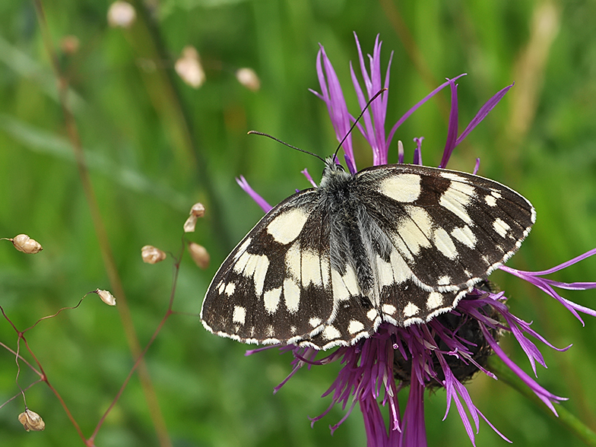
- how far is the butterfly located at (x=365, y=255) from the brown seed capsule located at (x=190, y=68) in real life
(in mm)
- 44 millimetres
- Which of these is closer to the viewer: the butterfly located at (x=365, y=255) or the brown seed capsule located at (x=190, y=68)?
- The butterfly
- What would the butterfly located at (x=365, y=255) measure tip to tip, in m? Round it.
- 0.05 metres
